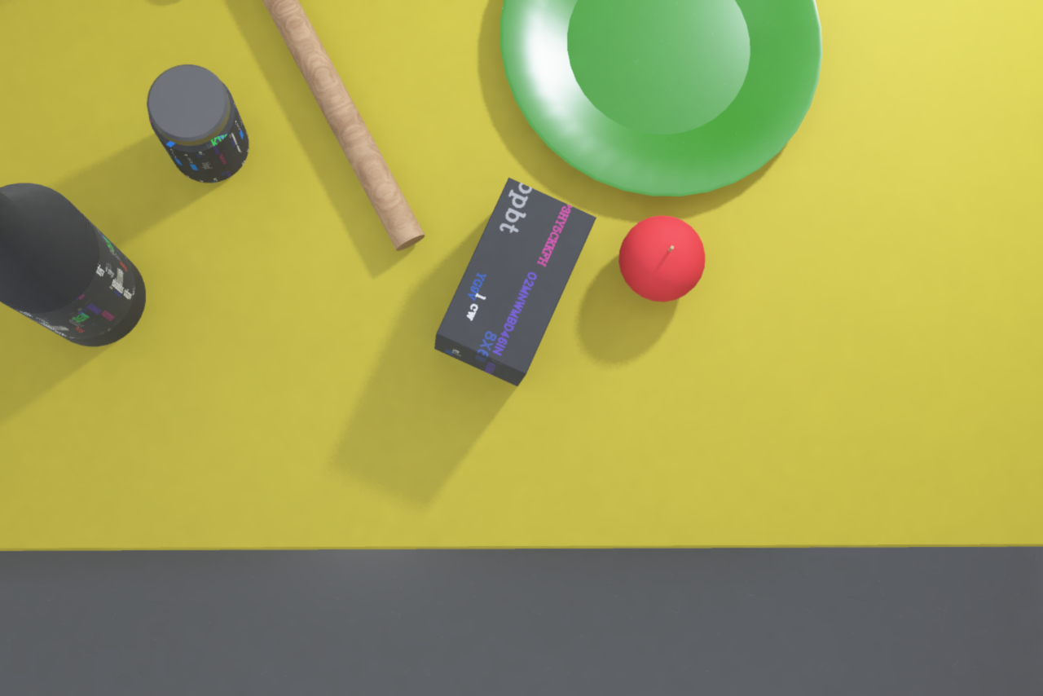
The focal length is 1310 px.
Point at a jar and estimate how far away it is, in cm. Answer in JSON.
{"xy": [198, 123], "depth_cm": 90.7}
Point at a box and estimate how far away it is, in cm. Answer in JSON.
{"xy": [513, 282], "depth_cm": 94.1}
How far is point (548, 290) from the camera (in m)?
0.94
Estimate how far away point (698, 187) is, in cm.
102.2
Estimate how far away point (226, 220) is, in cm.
100.7
